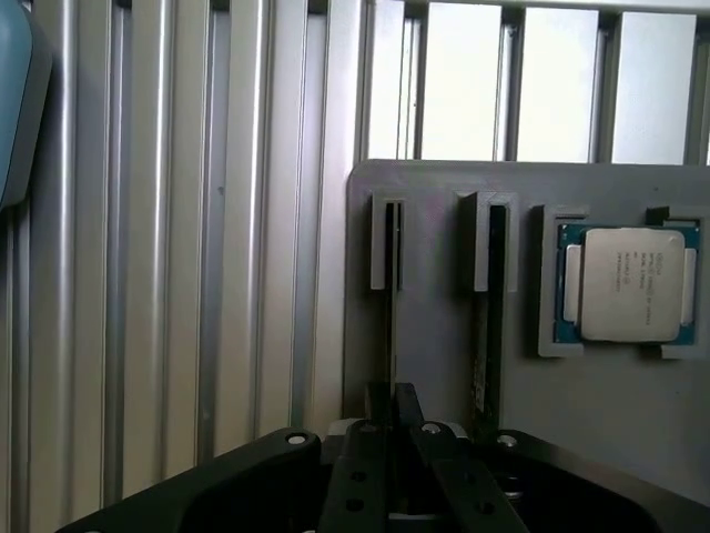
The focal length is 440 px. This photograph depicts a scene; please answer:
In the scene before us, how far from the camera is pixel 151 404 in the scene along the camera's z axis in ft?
0.601

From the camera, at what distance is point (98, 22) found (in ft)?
0.586

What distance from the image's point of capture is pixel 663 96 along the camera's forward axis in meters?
0.179

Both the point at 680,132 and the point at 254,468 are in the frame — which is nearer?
the point at 254,468

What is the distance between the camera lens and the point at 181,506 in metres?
0.076

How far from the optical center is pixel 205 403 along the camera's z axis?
0.606ft

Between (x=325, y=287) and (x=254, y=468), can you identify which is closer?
(x=254, y=468)

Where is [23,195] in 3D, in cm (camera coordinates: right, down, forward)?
(-12.7, -2.9, 16.5)

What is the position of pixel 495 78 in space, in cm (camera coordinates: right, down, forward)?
(5.9, -8.0, 18.0)

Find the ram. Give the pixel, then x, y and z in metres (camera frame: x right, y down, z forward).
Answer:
[391, 277], at (0.013, 0.002, 0.153)

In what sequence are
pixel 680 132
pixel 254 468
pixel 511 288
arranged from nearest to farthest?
pixel 254 468 < pixel 511 288 < pixel 680 132

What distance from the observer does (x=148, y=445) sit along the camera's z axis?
0.183 m

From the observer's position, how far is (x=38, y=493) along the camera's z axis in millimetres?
184

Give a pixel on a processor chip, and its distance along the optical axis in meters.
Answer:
(628, 284), 0.159 meters

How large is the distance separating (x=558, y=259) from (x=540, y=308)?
0.019 meters

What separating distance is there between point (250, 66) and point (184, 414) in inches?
5.85

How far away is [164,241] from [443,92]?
0.432 feet

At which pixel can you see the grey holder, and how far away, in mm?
(445,368), 176 mm

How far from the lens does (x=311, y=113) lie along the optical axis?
182 millimetres

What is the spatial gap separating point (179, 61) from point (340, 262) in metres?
0.107
